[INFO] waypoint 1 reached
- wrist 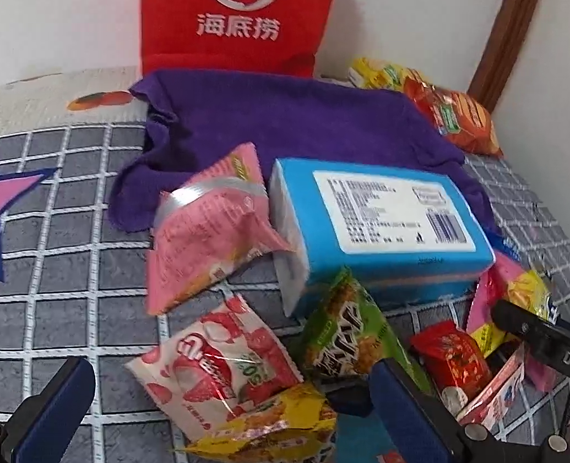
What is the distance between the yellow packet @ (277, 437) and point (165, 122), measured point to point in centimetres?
24.9 cm.
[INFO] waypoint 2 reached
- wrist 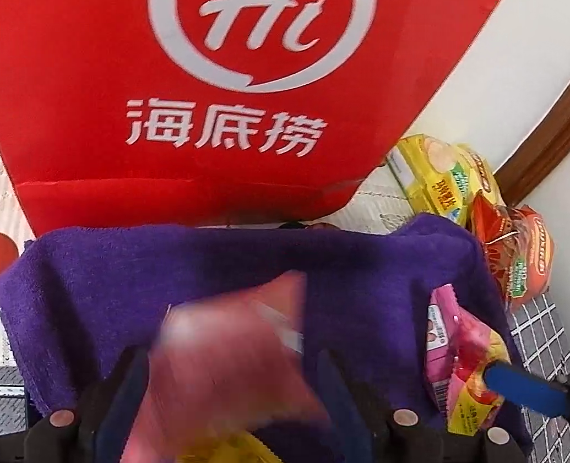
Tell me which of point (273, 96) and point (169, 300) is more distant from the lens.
Point (169, 300).
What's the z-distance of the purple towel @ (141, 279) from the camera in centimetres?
16.2 cm.
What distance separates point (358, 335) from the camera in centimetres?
21.4 cm.
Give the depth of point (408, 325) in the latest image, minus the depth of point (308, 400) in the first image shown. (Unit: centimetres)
11.6 cm.
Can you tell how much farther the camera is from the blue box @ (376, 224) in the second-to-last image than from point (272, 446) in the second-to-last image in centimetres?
9.4 cm.
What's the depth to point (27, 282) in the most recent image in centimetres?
12.4 cm.
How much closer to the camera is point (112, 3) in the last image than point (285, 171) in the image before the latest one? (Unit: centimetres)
12.7 cm.
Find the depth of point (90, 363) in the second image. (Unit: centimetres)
13.8 cm.
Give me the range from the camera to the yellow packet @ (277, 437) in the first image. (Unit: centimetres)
10.2 cm.
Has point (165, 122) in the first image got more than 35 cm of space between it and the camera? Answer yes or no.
No.
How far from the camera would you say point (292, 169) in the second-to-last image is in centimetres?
21.2 cm.
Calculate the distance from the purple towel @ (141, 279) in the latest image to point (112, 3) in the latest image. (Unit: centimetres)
13.1 cm.
